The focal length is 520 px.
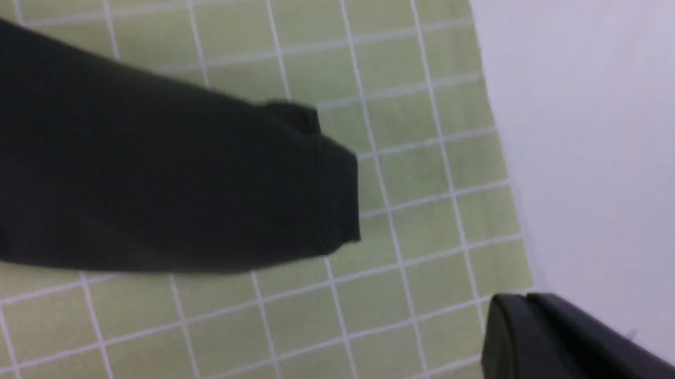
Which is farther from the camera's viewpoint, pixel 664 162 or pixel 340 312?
pixel 664 162

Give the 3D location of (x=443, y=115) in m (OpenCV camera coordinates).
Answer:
(0.066, -0.046, 0.327)

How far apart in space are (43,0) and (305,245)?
19.6 cm

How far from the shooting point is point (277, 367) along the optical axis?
0.309 metres

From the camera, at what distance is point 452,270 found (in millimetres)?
329

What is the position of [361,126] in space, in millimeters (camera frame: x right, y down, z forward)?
(14, -38, 317)

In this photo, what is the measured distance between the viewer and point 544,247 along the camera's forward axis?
1.124ft

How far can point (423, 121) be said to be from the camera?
12.78 inches

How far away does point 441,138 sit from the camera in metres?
0.327

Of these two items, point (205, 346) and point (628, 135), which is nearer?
point (205, 346)

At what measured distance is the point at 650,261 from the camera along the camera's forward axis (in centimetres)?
36.0

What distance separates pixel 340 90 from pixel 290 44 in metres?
0.039

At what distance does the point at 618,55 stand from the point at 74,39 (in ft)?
1.114

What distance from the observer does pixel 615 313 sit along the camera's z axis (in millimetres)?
354

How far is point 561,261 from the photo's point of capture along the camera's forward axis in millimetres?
345

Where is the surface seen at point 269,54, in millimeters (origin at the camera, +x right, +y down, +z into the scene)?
(-40, -79, 307)

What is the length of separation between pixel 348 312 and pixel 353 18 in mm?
179

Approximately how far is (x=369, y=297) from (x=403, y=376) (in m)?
0.055

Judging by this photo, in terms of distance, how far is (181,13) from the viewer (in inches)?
11.78

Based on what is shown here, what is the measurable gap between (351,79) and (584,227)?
185 mm

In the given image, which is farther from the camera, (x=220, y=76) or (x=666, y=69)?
(x=666, y=69)
